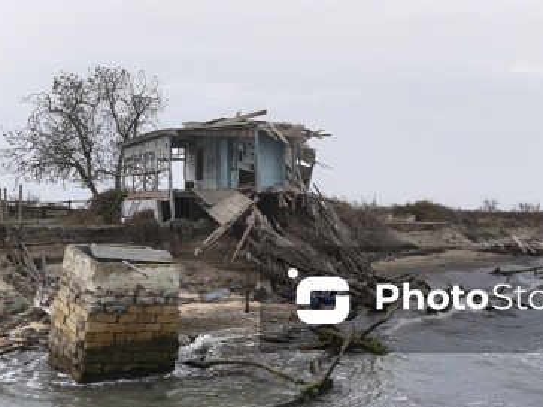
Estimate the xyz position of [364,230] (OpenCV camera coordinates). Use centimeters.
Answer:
(482, 139, 3307)

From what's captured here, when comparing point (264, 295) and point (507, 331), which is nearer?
point (507, 331)

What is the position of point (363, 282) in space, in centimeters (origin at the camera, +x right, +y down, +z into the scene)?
(278, 241, 1940)

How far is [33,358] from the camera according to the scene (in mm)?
10562

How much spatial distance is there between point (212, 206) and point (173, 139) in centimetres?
421

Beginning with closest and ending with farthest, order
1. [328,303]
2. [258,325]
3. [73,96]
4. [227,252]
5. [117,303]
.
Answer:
[117,303] < [258,325] < [328,303] < [227,252] < [73,96]

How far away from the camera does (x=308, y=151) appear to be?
27.6m

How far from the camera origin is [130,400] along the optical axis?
330 inches

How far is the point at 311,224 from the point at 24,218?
1284cm

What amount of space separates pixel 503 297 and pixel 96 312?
1555cm

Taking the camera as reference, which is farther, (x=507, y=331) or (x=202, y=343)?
(x=507, y=331)

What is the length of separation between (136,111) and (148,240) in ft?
40.9

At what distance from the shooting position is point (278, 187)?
79.0ft

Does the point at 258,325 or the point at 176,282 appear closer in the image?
the point at 176,282

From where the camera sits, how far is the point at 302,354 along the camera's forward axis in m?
12.0

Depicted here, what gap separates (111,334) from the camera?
29.7ft

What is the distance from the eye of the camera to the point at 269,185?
81.6 feet

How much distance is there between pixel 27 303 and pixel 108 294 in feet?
21.3

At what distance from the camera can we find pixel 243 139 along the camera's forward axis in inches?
968

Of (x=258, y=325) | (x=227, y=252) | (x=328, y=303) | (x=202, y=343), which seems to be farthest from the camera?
(x=227, y=252)

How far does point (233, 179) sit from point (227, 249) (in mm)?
3228

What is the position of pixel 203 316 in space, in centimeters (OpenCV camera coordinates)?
(-168, 280, 1538)

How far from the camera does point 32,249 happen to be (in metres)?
19.6
